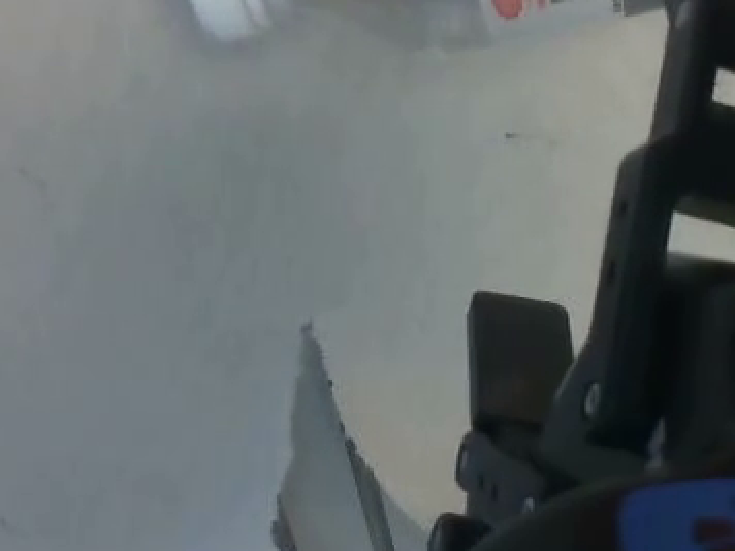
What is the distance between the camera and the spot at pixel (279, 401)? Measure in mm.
Approximately 473 mm.
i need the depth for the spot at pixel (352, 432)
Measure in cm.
Maybe 47 cm.
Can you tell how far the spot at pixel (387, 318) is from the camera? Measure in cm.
About 45 cm.
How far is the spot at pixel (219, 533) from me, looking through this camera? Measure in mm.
514 mm.
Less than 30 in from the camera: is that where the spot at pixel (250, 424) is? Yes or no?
Yes
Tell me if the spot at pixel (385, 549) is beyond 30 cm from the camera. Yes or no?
Yes
